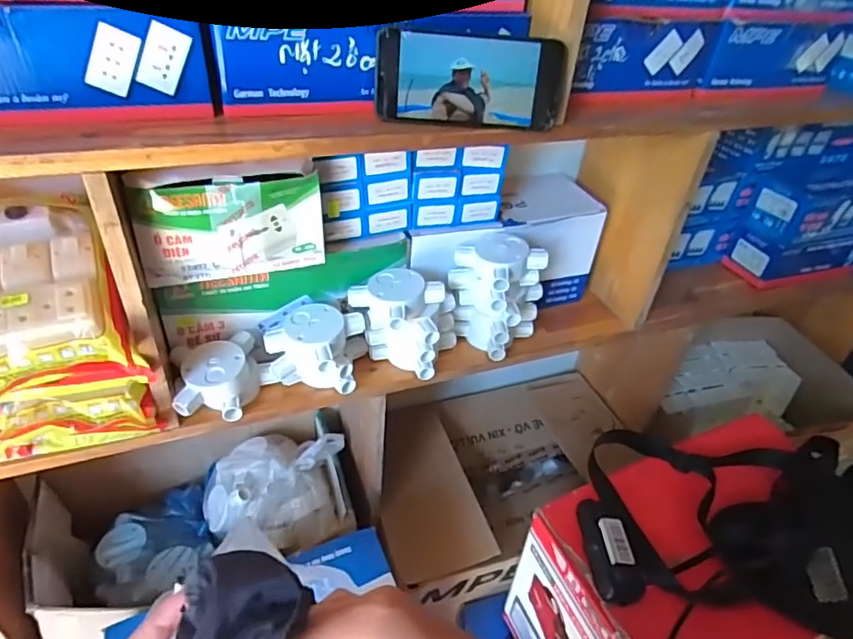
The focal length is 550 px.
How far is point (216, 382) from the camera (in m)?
0.568
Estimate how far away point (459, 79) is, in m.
0.489
